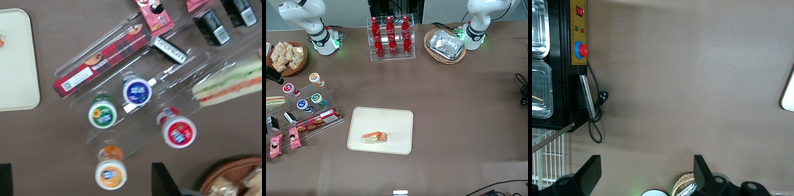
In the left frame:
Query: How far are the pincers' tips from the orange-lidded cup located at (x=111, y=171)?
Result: 0.294 meters
